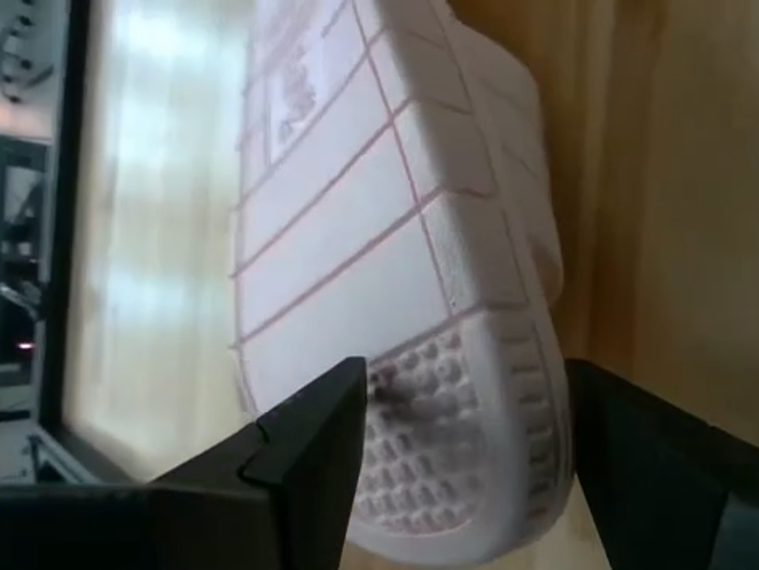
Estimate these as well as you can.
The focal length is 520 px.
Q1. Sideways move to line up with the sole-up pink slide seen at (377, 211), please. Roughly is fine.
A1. 2 cm to the left

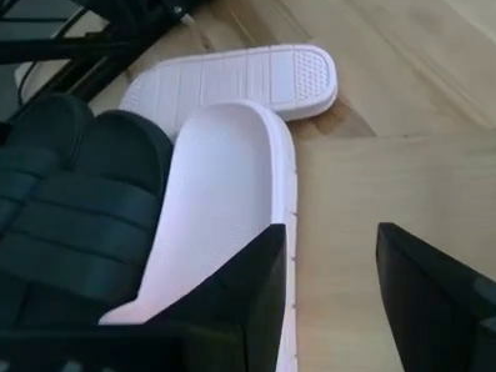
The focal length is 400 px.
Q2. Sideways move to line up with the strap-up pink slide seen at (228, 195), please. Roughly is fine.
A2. 5 cm to the left

